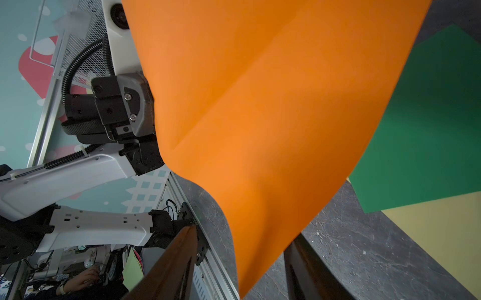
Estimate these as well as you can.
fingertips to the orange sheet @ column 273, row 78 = 8.2 cm.
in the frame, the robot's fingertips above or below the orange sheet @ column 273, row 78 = Below.
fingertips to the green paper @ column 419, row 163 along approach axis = 12.7 cm.
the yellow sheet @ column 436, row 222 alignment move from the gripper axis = Right 23.7 cm; down 7.9 cm.
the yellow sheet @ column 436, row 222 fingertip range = 26.3 cm.
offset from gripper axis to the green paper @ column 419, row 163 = Right 23.9 cm; down 3.0 cm.
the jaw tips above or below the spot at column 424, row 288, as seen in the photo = Above.
